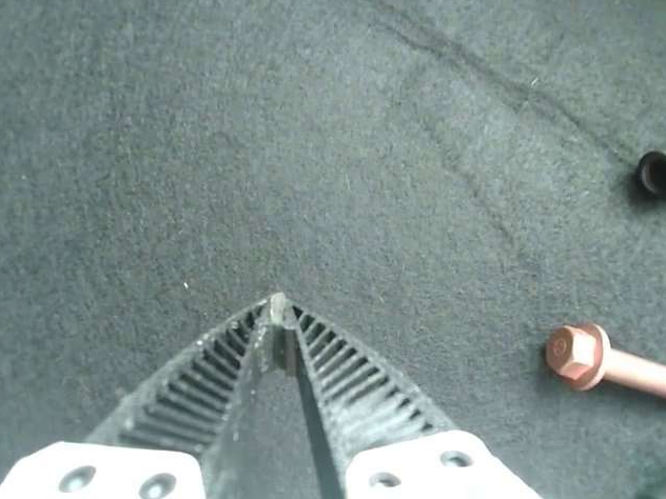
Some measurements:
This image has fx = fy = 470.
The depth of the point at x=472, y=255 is 17.8 centimetres.
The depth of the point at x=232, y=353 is 10.4 centimetres.
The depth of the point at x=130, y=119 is 19.9 centimetres.
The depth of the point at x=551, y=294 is 17.2 centimetres.
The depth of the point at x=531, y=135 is 19.7 centimetres.
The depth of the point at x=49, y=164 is 19.2 centimetres.
